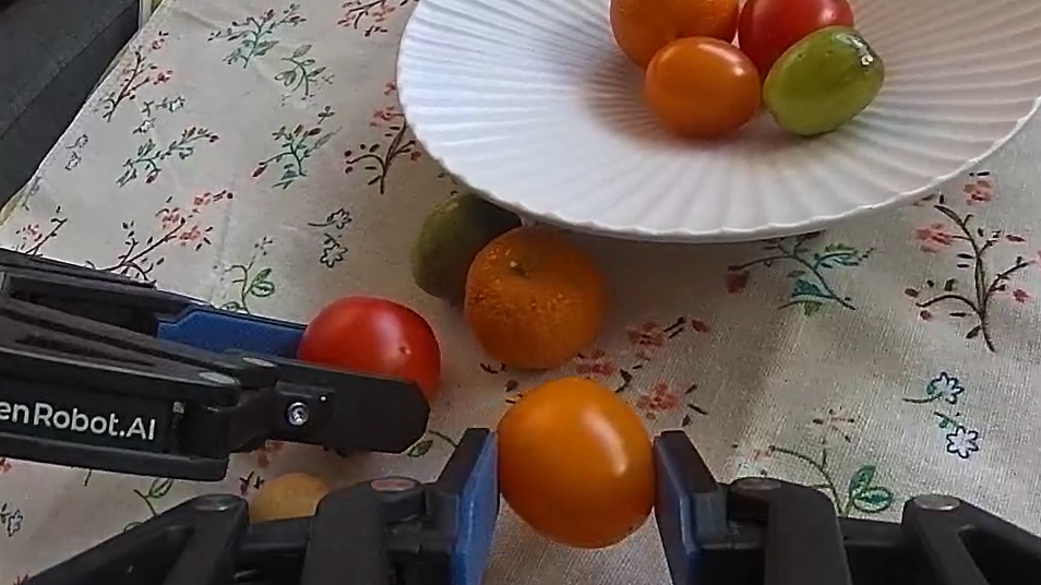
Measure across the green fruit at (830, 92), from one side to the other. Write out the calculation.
True size ≈ 2.6 cm
Edge pixels: (794, 45), (850, 119)
Apparent size = sqrt((850 - 794)^2 + (119 - 45)^2) = 93 px
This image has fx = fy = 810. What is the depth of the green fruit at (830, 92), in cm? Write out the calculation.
Depth = focal length * true size / apparent size = 810 * 2.6 / 93 = 22.6 cm
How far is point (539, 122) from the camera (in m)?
0.249
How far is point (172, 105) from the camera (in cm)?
36.7
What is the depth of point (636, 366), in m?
0.214
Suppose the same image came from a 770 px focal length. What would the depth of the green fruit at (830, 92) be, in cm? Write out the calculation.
Depth = focal length * true size / apparent size = 770 * 2.6 / 93 = 21.5 cm
